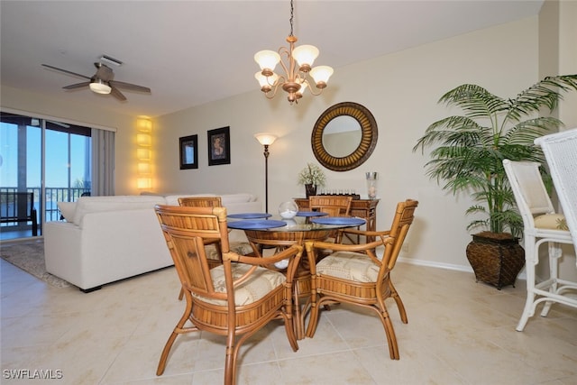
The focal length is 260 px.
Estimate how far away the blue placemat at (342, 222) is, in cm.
180.2
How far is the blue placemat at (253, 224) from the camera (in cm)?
166.0
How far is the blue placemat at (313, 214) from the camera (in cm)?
221.3
